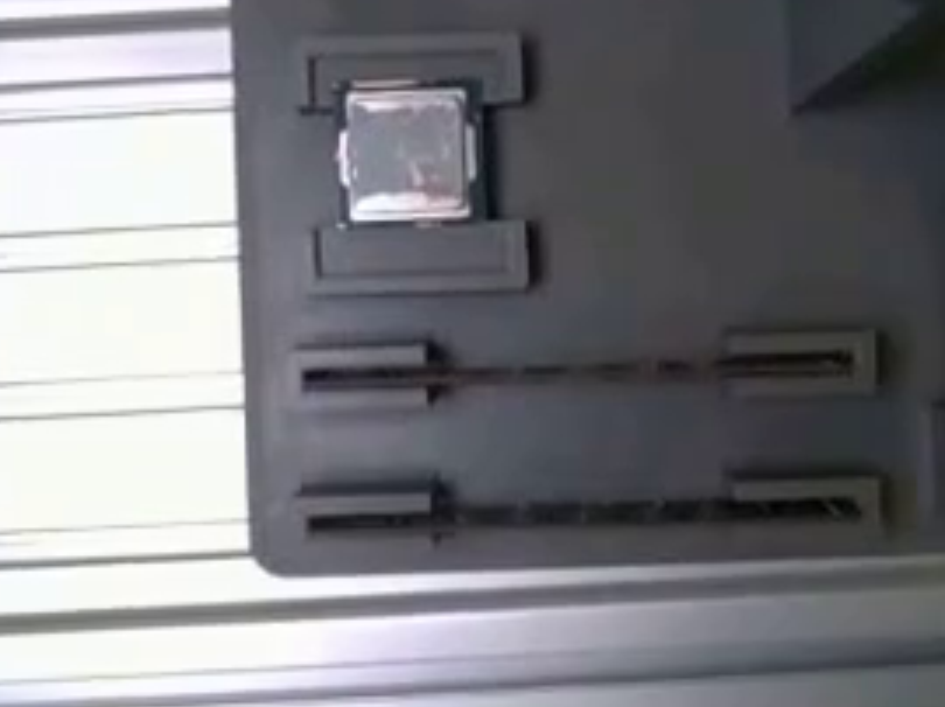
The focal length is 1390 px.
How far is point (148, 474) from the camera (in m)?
0.37
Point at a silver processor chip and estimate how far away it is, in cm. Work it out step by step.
Position in the image: (404, 138)
Edge pixels: (341, 155), (477, 155)
Size in pixels = 477 - 341 = 136 px
Physical size ≈ 3.4 cm
Depth = focal length · physical size / size in pixels = 1390 · 3.4 / 136 = 34.8 cm
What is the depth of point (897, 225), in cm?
35.9
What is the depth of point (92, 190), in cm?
36.4
